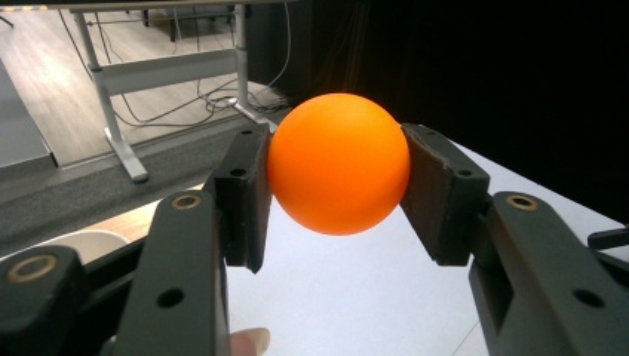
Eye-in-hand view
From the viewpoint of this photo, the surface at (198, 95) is 234.5 cm away.
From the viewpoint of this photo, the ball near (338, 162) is 9.2 cm away.
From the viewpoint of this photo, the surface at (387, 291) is 36.5 cm away.
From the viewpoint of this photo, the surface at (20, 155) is 142.2 cm away.
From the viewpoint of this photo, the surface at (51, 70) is 245.2 cm away.
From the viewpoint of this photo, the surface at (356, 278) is 37.6 cm away.
